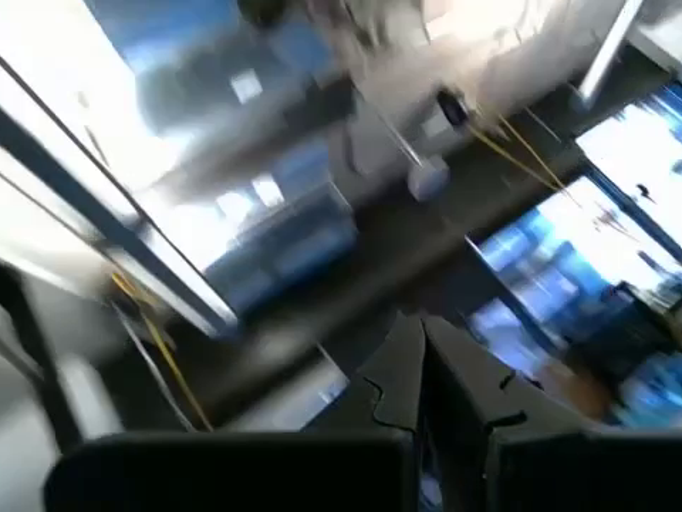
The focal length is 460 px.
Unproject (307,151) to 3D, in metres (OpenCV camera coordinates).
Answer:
(-0.233, -0.754, 3.356)

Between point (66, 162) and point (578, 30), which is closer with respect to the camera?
point (66, 162)

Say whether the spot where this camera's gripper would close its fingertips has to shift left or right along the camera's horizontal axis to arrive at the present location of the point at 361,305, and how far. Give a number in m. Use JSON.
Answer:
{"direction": "right", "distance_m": 0.165}

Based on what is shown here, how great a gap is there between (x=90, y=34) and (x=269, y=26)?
0.888 m

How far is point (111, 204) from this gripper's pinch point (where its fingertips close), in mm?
1908

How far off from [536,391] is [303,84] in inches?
122.20

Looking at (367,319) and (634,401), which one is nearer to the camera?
(634,401)

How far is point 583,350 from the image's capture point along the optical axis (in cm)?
231.3

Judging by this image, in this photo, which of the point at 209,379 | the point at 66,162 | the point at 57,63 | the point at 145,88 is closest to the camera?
the point at 66,162

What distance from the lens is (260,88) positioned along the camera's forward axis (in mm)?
2816

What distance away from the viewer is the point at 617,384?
221.5 centimetres

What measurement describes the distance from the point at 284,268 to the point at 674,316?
2899 mm

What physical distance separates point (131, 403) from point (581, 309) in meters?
3.303

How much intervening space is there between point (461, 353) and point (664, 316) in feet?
9.220

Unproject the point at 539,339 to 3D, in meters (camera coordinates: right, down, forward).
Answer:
(1.659, 0.696, 3.705)

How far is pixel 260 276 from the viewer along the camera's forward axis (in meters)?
3.981

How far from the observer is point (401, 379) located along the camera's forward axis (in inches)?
2.80

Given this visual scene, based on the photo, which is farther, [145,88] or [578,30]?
[578,30]

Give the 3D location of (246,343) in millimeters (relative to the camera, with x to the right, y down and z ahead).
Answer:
(-765, 718, 3853)

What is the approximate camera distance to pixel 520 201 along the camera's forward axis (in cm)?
424.0

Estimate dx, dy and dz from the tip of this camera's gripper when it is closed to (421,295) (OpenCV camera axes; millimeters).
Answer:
(688, 323, 3874)

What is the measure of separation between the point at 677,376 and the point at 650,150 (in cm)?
274.8

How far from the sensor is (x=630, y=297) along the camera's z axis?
2.343 meters

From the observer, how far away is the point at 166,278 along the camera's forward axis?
7.260ft

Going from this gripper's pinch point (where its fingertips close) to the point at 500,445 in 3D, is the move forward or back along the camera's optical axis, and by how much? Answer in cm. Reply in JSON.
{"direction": "back", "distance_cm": 5.4}

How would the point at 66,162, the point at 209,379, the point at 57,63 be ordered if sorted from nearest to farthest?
the point at 66,162, the point at 57,63, the point at 209,379

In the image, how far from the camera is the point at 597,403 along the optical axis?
228.0 cm
